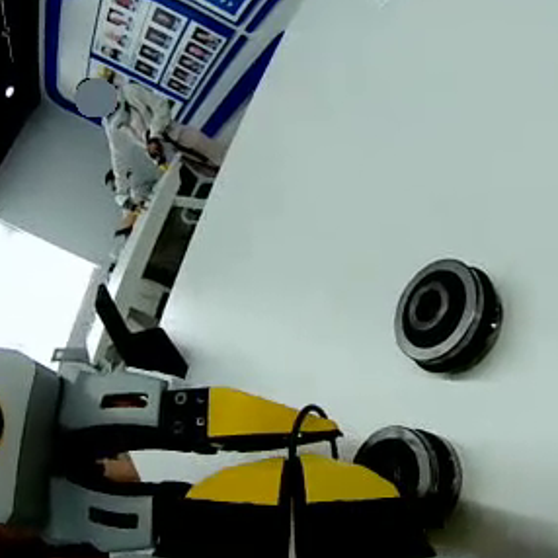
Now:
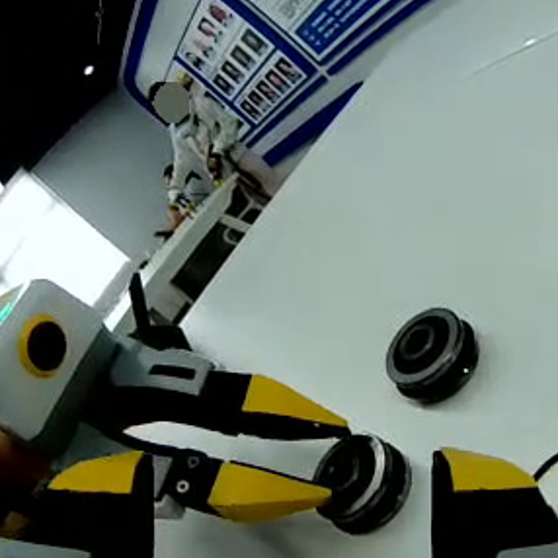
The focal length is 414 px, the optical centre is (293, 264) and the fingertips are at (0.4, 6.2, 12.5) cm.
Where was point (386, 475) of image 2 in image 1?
[432, 463]
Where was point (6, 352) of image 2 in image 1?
out of view
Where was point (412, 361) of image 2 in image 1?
[430, 332]
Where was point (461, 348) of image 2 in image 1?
[483, 303]
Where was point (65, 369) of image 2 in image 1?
[10, 436]
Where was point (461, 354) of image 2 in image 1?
[485, 310]
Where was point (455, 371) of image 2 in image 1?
[483, 331]
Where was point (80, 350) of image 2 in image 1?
[19, 409]
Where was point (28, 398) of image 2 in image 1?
out of view
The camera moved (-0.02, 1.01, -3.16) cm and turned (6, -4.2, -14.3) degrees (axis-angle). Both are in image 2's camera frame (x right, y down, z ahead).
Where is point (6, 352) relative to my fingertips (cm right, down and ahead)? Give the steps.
Match in image 1: out of view, so can't triangulate
Depth by eye ~ 13.8 cm
Right of the camera ~ -11.8 cm
Down from the camera ~ 3.6 cm
Offset = (right, down, depth) - fingertips = (-11.8, 3.6, 13.8) - (0.4, 6.2, 12.5) = (-12.2, -2.6, 1.3) cm
Would closing now pinch that exact spot? no
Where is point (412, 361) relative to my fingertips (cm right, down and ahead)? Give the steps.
Match in image 1: (430, 332)
Lens distortion: small
With the camera's turn undone = (430, 332) rotated by (-6, 4.2, 14.3) degrees = (441, 417)
Parallax in y = 417 - 361 = 56 px
Pixels from centre = 417 - 264 = 153 px
Depth = (focal length * move down - pixels from centre * move ahead) / parallax = (414 * 1.01 - 153 * (-3.16)) / 56 = (418.14 - (-483.48)) / 56 = 901.62 / 56 = 16.1 cm
Right of the camera ~ 4.9 cm
Down from the camera ~ 4.0 cm
Offset = (right, down, depth) - fingertips = (4.9, 4.0, 16.1) - (0.4, 6.2, 12.5) = (4.5, -2.2, 3.6) cm
Would closing now pinch that exact spot? no
